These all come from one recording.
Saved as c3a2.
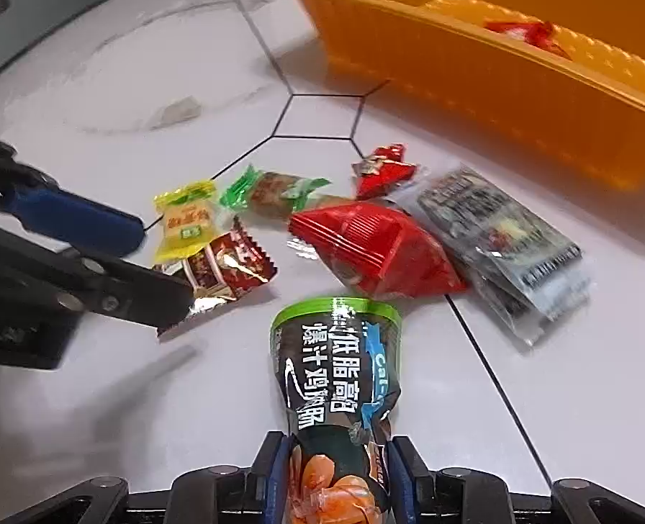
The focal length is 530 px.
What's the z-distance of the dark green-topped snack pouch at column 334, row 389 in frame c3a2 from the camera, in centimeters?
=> 14.4
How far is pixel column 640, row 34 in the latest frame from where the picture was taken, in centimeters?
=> 32.3
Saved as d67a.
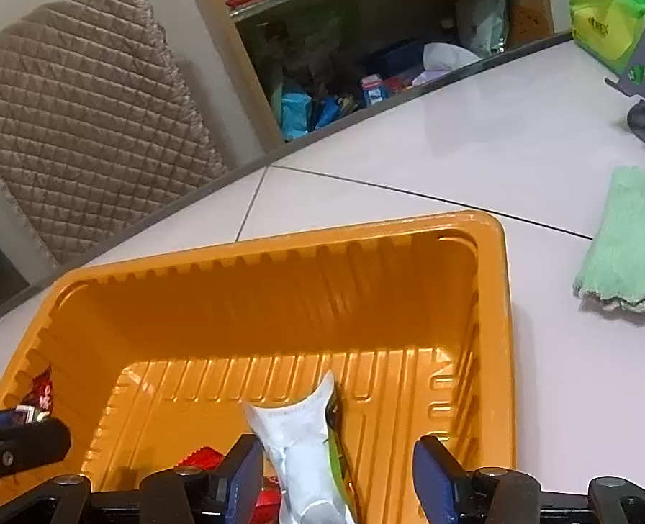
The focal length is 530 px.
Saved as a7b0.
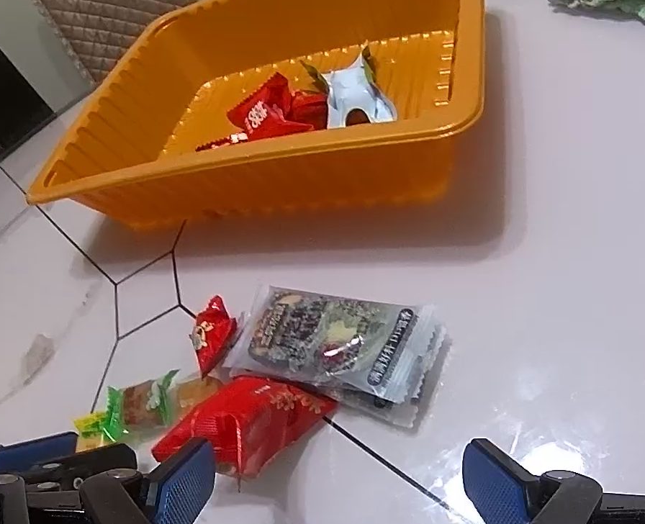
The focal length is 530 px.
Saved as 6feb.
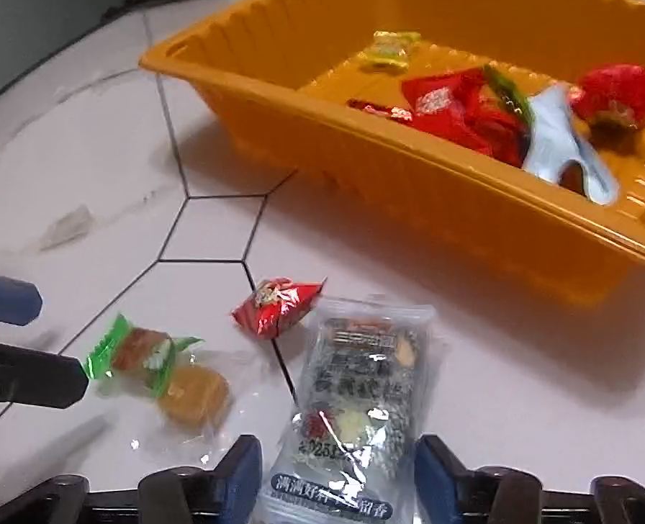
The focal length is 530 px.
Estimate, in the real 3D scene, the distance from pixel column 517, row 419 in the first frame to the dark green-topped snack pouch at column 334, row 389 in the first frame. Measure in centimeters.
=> 7.6
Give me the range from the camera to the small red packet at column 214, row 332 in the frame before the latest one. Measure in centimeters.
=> 23.5
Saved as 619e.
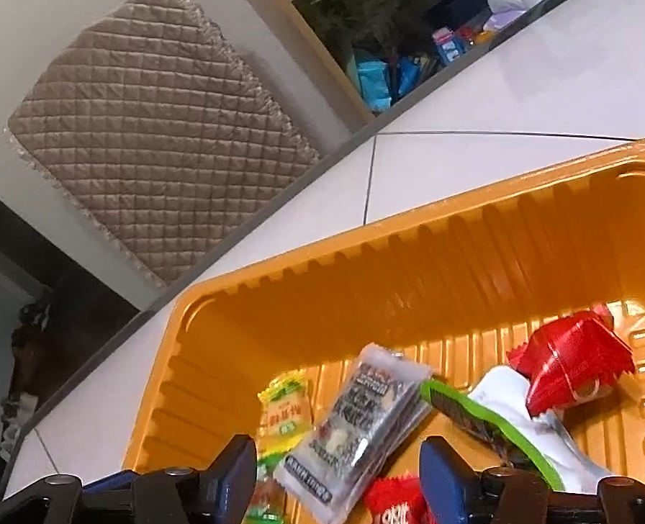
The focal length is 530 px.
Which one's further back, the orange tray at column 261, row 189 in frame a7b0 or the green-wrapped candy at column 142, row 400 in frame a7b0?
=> orange tray
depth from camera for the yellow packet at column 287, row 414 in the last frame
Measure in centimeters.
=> 28.0
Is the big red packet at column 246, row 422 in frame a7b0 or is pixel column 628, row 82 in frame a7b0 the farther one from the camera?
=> pixel column 628, row 82 in frame a7b0
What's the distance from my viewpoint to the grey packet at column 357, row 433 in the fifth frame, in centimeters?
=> 23.2
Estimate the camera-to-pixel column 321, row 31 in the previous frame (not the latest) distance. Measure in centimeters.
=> 33.6
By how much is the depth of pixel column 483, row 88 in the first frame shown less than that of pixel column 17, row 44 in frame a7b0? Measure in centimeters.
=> 91.5
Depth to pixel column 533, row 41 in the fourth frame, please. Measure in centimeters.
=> 30.6
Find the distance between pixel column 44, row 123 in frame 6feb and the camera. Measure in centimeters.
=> 39.4
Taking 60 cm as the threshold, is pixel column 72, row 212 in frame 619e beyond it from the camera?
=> Yes.
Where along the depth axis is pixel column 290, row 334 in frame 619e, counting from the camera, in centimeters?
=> 29.7
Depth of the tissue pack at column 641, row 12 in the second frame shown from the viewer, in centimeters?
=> 34.2
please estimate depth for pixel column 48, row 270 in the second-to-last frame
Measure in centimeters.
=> 26.7
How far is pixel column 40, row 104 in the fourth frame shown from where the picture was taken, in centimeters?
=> 42.6
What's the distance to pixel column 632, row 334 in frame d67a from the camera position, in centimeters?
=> 24.1
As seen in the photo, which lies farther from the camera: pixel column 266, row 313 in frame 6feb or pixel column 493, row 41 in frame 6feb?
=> pixel column 493, row 41 in frame 6feb
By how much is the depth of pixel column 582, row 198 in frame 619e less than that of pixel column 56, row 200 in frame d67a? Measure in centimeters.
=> 79.2
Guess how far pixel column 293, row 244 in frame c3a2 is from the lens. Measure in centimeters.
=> 24.2
